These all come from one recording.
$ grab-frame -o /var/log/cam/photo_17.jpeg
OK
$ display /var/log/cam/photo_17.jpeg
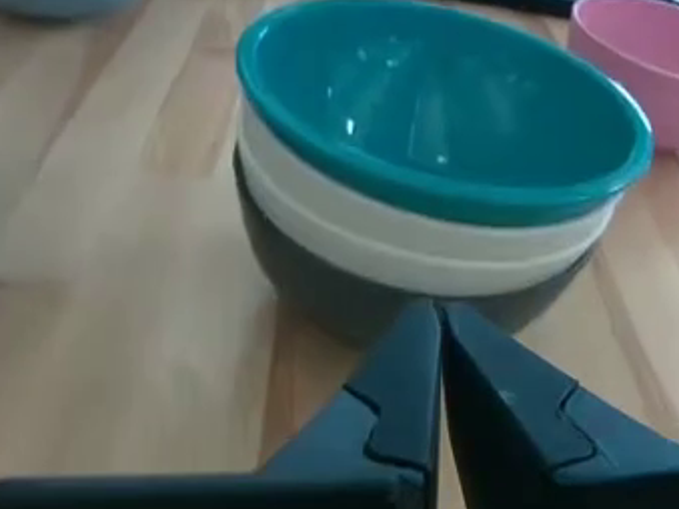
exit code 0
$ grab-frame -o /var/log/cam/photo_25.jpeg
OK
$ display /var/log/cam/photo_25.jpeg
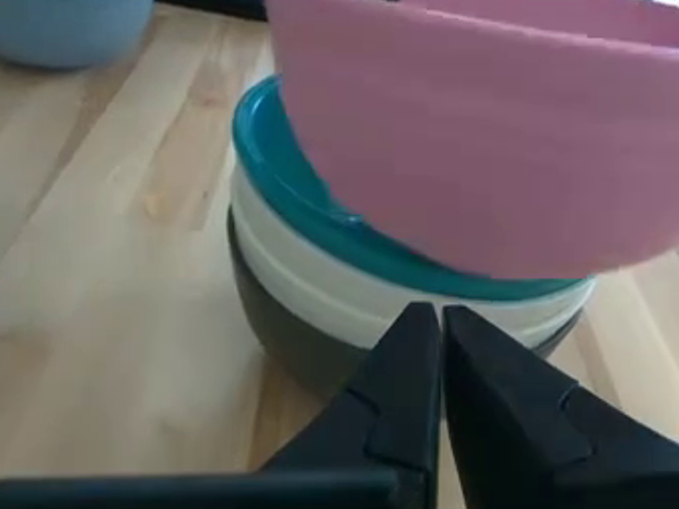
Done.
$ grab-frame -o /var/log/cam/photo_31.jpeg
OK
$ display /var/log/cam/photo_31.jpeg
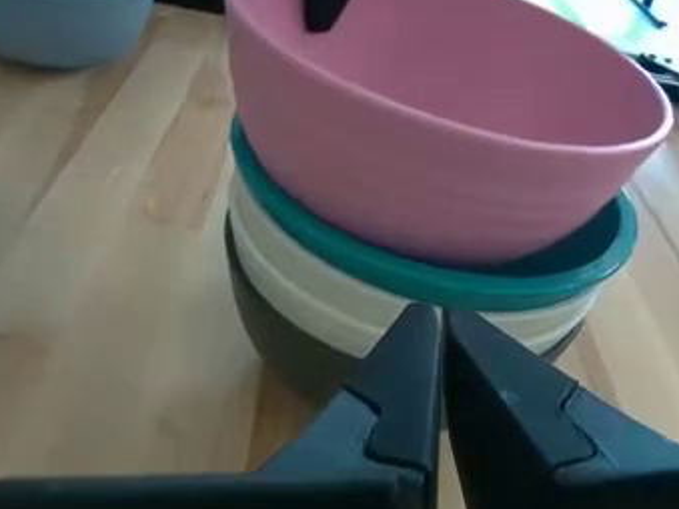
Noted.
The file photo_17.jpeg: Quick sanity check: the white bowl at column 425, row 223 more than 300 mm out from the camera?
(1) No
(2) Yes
(1) No
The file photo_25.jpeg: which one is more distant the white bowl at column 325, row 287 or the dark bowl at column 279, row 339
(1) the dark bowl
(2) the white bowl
(1) the dark bowl
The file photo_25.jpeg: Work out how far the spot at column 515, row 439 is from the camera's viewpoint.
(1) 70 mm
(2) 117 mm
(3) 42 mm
(1) 70 mm
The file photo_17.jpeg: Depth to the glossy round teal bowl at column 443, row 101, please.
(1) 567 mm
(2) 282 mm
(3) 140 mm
(2) 282 mm
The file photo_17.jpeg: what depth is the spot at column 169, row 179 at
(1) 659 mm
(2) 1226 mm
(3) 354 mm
(3) 354 mm
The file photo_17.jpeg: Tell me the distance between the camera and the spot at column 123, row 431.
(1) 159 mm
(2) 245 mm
(2) 245 mm
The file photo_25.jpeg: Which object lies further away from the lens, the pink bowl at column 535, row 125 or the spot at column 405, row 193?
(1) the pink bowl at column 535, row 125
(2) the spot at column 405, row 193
(2) the spot at column 405, row 193
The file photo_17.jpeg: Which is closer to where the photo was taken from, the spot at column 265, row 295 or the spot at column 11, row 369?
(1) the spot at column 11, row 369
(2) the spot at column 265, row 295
(1) the spot at column 11, row 369
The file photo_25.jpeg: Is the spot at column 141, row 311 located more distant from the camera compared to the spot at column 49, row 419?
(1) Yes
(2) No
(1) Yes
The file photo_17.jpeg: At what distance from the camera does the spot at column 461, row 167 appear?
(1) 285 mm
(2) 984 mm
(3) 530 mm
(1) 285 mm
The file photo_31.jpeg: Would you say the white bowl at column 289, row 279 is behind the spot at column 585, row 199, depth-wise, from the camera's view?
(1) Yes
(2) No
(1) Yes
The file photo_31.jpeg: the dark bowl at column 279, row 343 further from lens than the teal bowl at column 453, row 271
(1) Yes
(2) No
(1) Yes
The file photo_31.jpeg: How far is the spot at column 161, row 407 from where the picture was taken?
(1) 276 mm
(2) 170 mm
(1) 276 mm
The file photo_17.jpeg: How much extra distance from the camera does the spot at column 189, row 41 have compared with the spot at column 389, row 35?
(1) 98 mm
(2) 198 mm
(2) 198 mm
